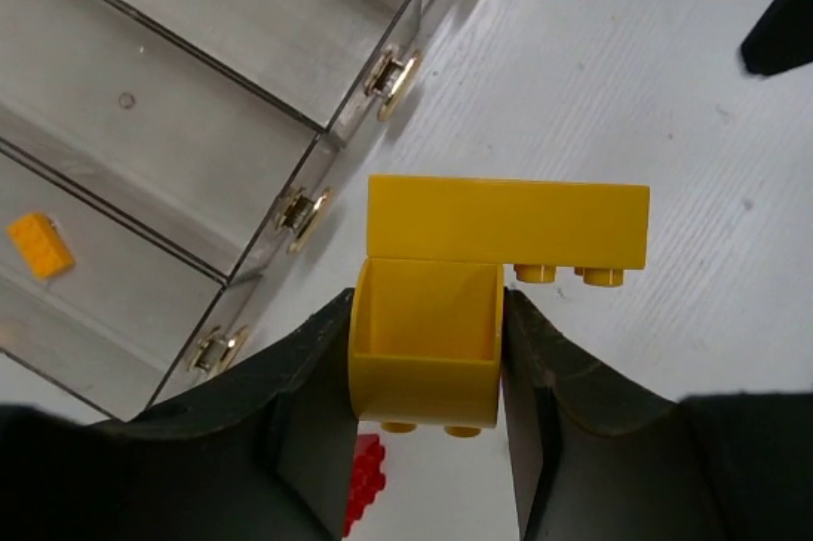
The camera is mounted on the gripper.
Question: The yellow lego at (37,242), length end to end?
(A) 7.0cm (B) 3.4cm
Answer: (B) 3.4cm

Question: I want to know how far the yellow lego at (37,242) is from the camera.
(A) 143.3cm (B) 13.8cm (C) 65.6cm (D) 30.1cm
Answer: (D) 30.1cm

